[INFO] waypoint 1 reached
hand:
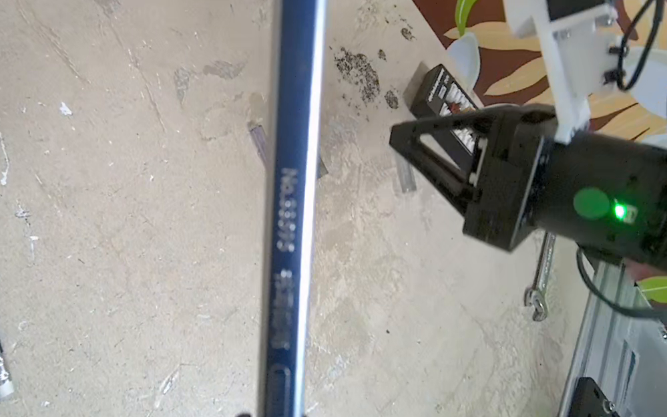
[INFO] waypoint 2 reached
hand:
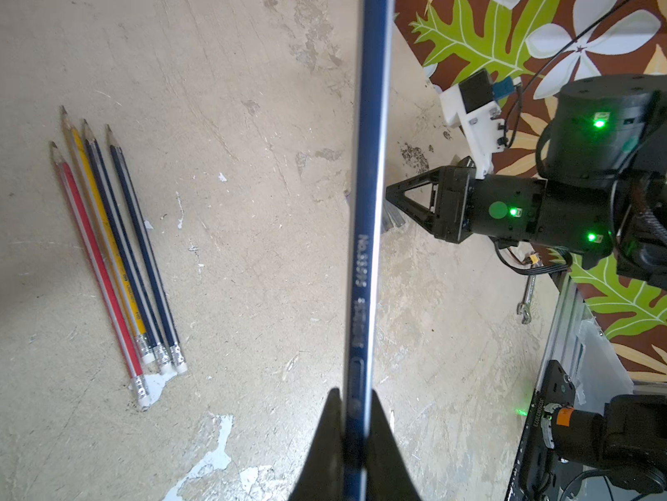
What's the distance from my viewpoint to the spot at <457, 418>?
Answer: 33.1 centimeters from the camera.
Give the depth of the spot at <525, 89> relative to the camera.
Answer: Approximately 45.1 centimeters.
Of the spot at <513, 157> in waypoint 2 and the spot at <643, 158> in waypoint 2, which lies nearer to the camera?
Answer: The spot at <643, 158> in waypoint 2, it seems.
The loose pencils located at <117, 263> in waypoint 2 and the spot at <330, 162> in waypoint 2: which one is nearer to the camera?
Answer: The nearer one is the loose pencils located at <117, 263> in waypoint 2.
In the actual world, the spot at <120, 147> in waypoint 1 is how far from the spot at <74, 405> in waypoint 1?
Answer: ~14.5 centimeters
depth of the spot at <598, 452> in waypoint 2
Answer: The camera is 33.2 centimeters from the spot at <598, 452> in waypoint 2.
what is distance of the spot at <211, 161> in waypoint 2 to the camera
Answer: 26.5 centimeters from the camera.
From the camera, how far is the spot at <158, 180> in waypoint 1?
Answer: That's 28.8 centimeters.
